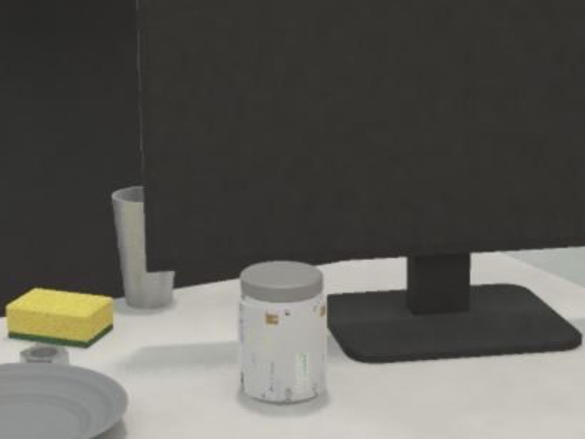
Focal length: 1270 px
What depth would a depth sensor at the camera report for the sponge at <60, 317>? Answer in millimeters. No need to be exact. Answer in JSON.
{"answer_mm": 1165}
Looking at this photo, what's the depth of point <56, 408>? Answer in millimeters. No need to be exact. Answer in JSON.
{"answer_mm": 1026}
Quick one: depth of the jar at <281, 333>? Answer in millimeters. No need to be exact. Answer in JSON.
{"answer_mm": 1023}
Tell me how far it is between the plate at <10, 412> and the jar at <281, 333>. Answer in millimeters. No need to be exact. Answer in JSON.
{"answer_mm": 230}
What's the distance from my viewpoint to the plate at <10, 412>? Answer in millimeters. No need to be exact. Answer in JSON.
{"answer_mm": 1017}
What's the camera's distance to the monitor at <442, 79>? Answer in millimeters. No need to be exact. Answer in JSON.
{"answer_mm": 1161}
How far away does point <584, 175> sit from the point where this was shot? Answer in millimeters. No need to be exact. Answer in JSON.
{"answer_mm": 1212}
Range to point <307, 246>? Answer in millimeters. No need to be exact. Answer in JSON.
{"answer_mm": 1177}
